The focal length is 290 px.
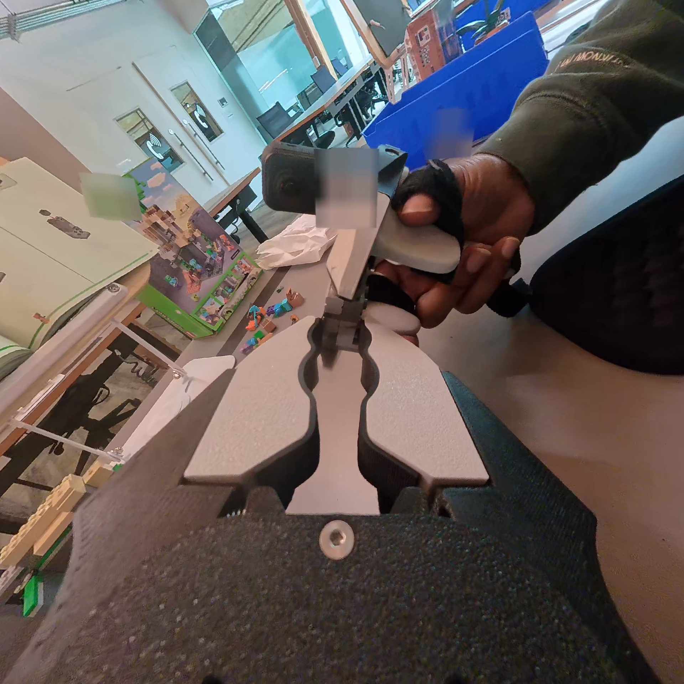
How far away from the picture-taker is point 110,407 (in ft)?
8.537

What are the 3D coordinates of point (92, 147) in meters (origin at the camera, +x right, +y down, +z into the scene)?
(-3.191, -2.485, 3.669)

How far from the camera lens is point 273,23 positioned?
452.7cm

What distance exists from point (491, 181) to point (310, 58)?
6381mm

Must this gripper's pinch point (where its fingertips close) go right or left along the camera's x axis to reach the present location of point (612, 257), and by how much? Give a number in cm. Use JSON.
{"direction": "right", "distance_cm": 19.0}

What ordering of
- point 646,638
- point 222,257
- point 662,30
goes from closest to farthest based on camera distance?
point 646,638 < point 662,30 < point 222,257

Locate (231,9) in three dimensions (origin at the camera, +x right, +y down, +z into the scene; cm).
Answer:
(-172.6, -520.0, 449.2)

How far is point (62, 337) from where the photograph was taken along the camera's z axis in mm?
310

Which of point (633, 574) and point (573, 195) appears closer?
point (633, 574)

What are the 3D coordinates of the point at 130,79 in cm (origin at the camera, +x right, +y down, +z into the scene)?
(-293.5, -363.7, 398.3)

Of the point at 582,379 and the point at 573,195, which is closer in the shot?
the point at 582,379

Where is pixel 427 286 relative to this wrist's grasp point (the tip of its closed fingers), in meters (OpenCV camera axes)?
(0.058, -0.027, 0.045)

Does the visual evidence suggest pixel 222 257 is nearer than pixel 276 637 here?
No

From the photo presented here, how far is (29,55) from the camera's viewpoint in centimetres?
323.5

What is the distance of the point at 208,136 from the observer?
4.881 m

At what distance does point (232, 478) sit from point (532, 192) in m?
0.245

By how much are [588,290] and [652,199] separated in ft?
0.313

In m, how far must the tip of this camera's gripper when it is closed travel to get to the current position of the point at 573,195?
0.201

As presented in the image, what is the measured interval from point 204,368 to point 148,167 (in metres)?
0.358

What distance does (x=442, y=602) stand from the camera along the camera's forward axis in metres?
0.042

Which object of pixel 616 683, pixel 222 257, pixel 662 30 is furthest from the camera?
pixel 222 257

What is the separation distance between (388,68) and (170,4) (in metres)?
6.300

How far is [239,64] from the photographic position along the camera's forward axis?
4.836 m

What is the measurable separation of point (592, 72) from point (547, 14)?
0.989 meters

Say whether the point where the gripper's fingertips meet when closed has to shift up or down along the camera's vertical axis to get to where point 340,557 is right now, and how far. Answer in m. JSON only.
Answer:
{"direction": "down", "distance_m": 0.045}

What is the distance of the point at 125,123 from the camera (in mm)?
3963

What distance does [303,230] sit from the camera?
523mm
